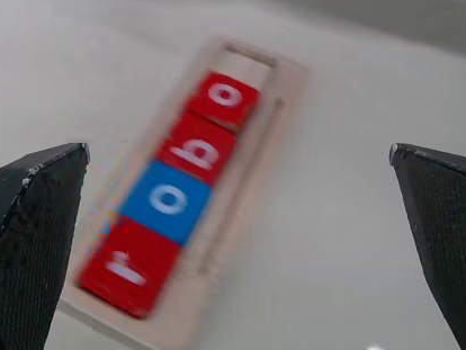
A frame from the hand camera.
If someone blew on the red block @ <126, 271> from the side facing the middle of the photo, which way would it drift in the image, left or right?

left

Scanning sideways across the image, starting from which edge, left or right, would the red block @ <126, 271> turn up sooner?

left

